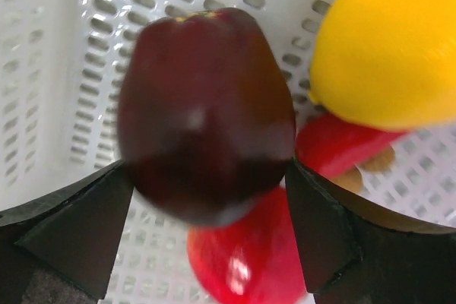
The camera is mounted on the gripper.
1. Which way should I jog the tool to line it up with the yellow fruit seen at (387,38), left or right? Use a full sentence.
The yellow fruit seen at (387,38) lies to the gripper's right.
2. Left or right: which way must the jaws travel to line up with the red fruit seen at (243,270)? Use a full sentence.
Compared with the jaws, the red fruit seen at (243,270) is off to the right.
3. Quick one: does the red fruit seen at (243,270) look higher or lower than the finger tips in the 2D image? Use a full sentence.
The red fruit seen at (243,270) is lower in the 2D image.
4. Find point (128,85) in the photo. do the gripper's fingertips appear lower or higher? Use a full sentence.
In the photo, the gripper's fingertips appear lower than point (128,85).
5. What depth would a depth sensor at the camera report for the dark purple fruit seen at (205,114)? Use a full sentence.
The range from the camera to the dark purple fruit seen at (205,114) is 10.4 centimetres.
